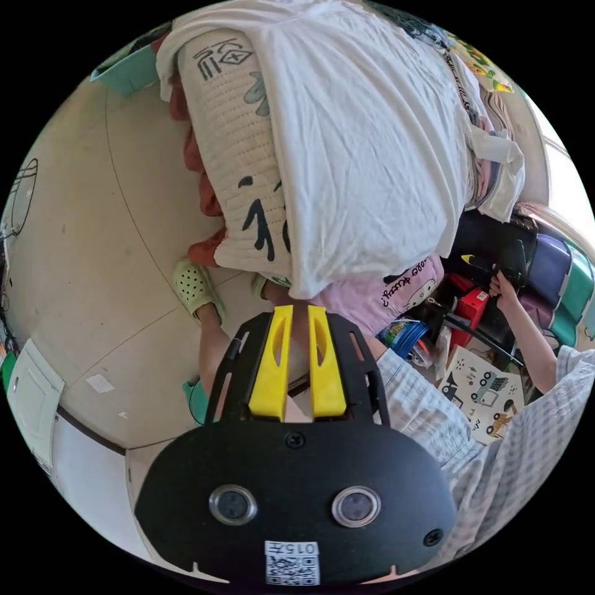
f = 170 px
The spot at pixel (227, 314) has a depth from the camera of 71 centimeters.
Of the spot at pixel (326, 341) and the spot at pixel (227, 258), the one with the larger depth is the spot at pixel (227, 258).
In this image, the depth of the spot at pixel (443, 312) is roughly 76 centimeters.
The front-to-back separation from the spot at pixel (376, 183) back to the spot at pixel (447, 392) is 50 centimeters.
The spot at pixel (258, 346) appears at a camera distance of 9 centimeters.
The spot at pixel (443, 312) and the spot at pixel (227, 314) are 109 centimeters apart.
